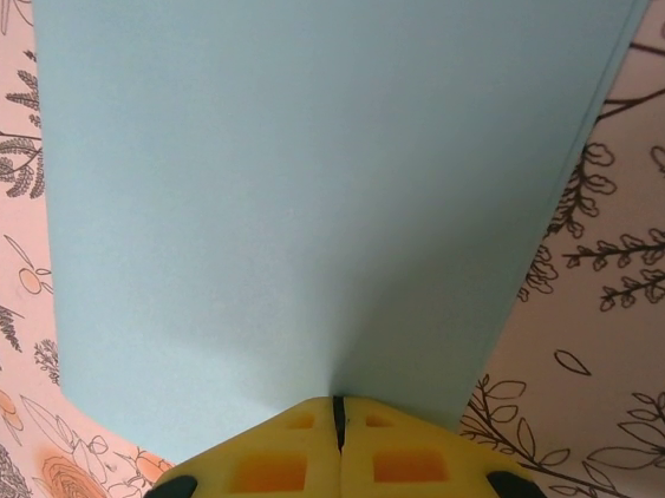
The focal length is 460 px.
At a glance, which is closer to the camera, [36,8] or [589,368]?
[589,368]

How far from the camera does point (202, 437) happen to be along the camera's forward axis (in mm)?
116

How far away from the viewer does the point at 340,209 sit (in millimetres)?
75

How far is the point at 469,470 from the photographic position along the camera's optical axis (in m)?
0.063

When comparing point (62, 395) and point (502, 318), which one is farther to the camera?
point (62, 395)

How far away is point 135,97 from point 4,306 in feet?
0.307

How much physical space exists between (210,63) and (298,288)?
0.136 ft

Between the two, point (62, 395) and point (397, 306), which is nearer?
point (397, 306)

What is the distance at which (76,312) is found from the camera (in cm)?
12.1

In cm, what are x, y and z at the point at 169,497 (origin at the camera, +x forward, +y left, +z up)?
(5.8, 2.1, -3.1)

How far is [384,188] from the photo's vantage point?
0.071 metres

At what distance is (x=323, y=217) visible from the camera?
7.7cm

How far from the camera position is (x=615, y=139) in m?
0.056

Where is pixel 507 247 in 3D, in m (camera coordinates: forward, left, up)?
(0.067, -0.025, 0.000)

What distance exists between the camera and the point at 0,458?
0.607 feet

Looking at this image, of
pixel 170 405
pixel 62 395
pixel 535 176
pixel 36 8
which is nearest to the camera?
pixel 535 176

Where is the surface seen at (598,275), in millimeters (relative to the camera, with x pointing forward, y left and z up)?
(63, -37, -4)

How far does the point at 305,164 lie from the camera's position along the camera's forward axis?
0.075 metres

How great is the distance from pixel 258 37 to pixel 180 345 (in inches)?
2.73

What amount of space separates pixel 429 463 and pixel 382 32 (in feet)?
0.210

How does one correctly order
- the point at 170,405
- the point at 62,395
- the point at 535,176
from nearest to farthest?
the point at 535,176 < the point at 170,405 < the point at 62,395

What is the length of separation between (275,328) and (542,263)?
50 millimetres
